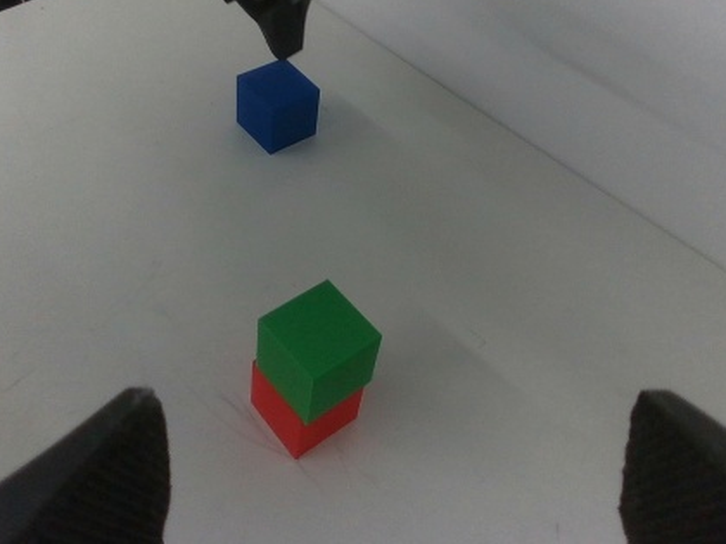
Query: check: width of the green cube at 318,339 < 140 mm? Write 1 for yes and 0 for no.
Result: 1
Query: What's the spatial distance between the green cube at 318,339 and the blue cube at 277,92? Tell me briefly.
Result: Around 276 mm, point to point.
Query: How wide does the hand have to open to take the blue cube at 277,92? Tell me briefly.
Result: It measures about 77 mm.
